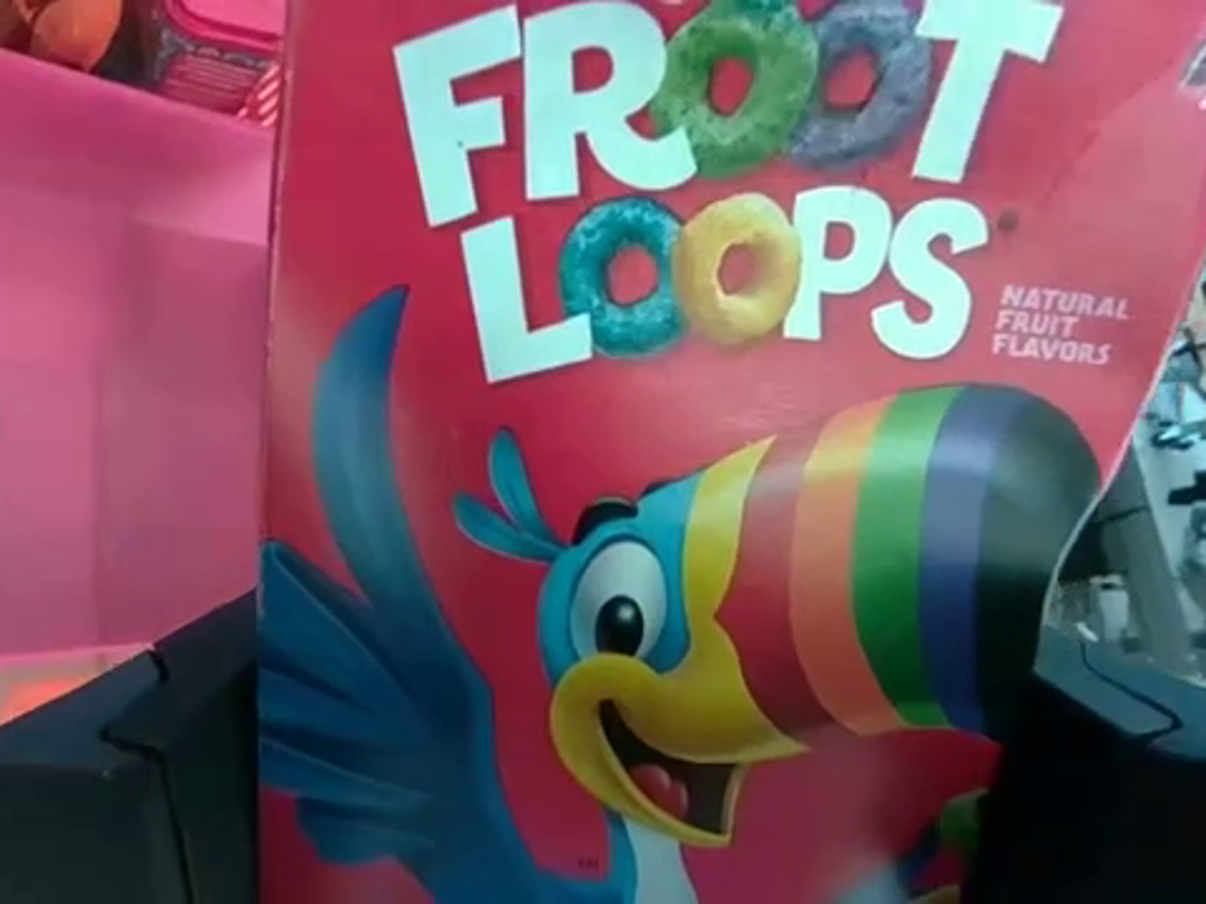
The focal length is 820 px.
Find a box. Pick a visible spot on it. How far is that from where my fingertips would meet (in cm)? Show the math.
Where the fingertips would meet: at (610, 584), depth ~ 10.9 cm
Box: at (687, 453), depth ~ 6.1 cm
Ahead = object depth - fingertip depth = 6.1 - 10.9 = -4.8 cm
Right of the fingertips ~ 0.1 cm
Down from the fingertips ~ -1.8 cm
Total distance = sqrt(ahead**2 + right**2 + down**2) = sqrt((-4.8)**2 + 0.1**2 + (-1.8)**2) = 5.1 cm
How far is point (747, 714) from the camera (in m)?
0.063
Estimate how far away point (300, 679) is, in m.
0.065
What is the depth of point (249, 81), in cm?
30.8
